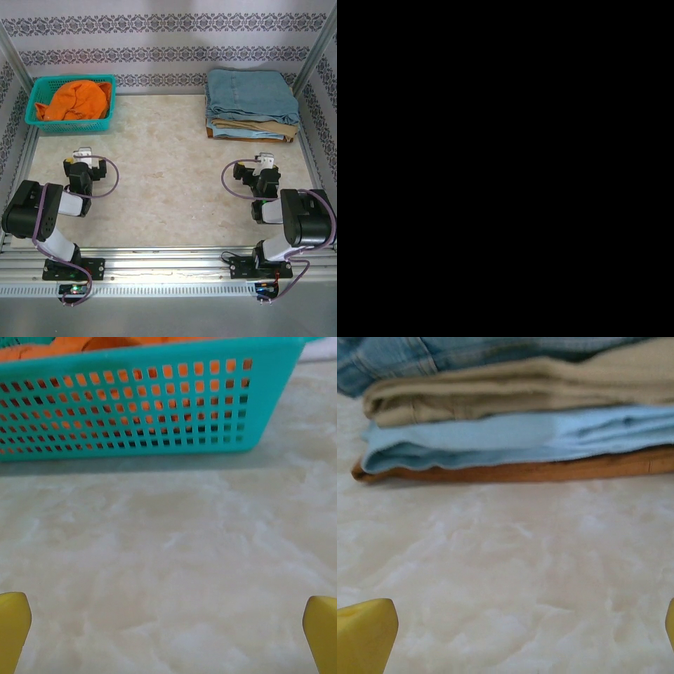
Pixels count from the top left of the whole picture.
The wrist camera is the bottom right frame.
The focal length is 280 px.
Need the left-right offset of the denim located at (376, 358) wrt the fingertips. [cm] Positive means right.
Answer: -11.5
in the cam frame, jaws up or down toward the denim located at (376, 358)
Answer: up
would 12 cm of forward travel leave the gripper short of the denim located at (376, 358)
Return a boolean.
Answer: true
